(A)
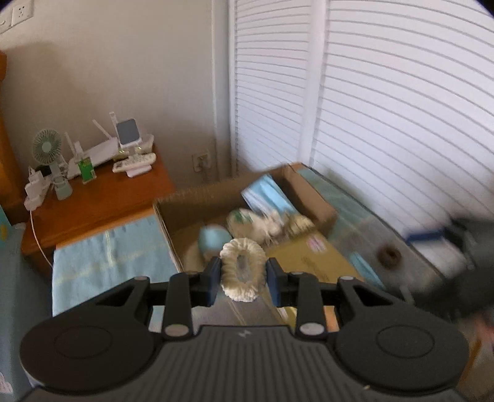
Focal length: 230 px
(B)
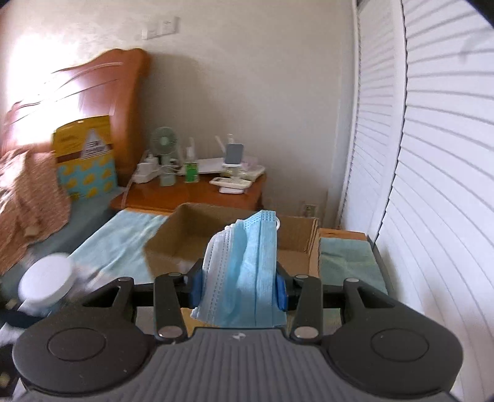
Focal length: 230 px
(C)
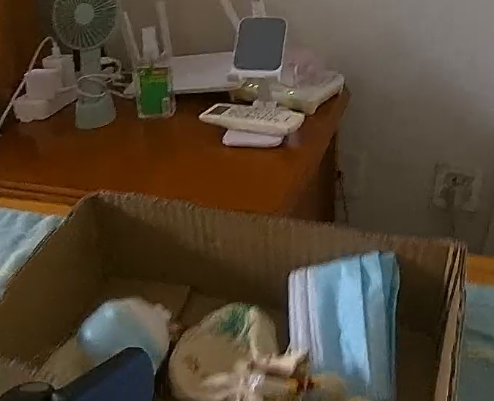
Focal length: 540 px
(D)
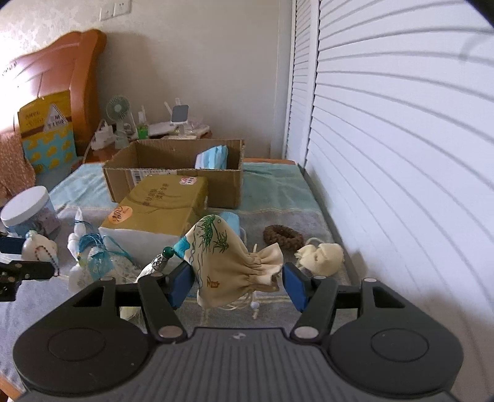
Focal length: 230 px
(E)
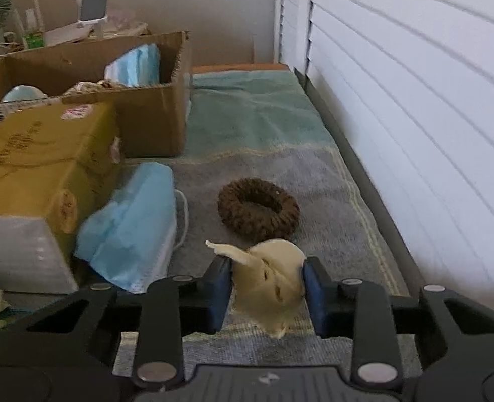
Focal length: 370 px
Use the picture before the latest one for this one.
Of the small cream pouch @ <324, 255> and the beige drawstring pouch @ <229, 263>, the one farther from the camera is the small cream pouch.
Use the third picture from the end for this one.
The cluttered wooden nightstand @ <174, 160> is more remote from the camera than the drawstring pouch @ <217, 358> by 386mm.
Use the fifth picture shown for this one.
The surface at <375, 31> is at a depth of 243mm.
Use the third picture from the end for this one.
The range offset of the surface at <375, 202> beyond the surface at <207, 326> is 681mm.
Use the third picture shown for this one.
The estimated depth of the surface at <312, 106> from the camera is 737mm.
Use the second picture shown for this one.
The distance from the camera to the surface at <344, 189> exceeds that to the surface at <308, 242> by 511mm.
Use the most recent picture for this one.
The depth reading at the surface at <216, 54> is 959mm.
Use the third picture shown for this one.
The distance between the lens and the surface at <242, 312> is 289mm.
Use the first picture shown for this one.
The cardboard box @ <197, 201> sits 338mm from the camera.
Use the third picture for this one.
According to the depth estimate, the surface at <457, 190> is 903mm from the camera.
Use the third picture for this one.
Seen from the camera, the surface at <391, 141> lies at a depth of 898mm.
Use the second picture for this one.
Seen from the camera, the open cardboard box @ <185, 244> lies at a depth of 385mm.
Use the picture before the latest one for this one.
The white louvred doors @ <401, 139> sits 164mm from the camera.
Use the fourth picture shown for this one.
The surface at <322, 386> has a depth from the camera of 36mm.
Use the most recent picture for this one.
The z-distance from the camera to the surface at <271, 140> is 301mm.
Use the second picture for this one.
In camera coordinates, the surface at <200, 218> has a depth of 387mm.
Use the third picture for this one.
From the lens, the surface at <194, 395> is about 250mm away.
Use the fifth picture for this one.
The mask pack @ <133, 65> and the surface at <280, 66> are 205mm apart.
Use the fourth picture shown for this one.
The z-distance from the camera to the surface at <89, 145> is 784mm.
